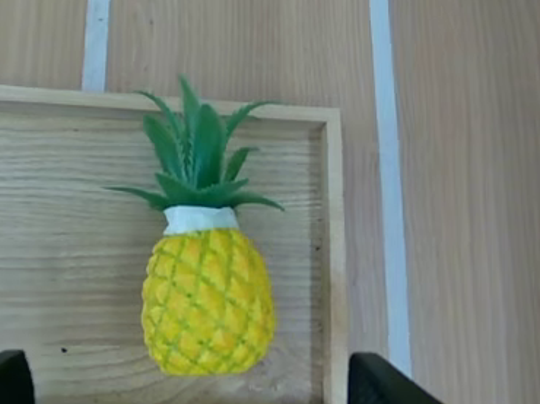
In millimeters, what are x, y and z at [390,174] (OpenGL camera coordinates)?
(67, 15, -320)

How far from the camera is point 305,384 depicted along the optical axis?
276 mm

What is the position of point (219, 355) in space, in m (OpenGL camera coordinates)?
(-0.020, -0.061, -0.221)

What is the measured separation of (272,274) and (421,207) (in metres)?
0.095

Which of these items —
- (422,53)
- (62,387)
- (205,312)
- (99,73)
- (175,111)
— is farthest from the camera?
(422,53)

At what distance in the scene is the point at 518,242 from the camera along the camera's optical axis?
1.063 feet

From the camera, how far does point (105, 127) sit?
289 millimetres

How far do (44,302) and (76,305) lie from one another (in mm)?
15

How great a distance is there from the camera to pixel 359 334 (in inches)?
11.62

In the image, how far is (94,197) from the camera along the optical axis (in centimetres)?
28.0

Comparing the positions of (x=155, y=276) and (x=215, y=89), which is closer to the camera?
(x=155, y=276)

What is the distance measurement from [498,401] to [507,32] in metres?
0.220

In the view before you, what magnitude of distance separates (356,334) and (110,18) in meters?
0.218

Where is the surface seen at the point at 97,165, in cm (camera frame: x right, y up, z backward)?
(-8.7, 1.8, -28.4)

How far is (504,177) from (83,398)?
258 mm

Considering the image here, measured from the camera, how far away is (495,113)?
341mm

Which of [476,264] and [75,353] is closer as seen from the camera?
[75,353]

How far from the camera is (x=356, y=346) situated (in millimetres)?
293

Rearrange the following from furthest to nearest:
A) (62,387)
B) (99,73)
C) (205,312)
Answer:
(99,73) → (62,387) → (205,312)

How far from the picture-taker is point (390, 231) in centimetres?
31.2

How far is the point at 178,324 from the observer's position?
0.725 ft

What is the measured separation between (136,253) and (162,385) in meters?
0.065

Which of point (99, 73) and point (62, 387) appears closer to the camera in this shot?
point (62, 387)
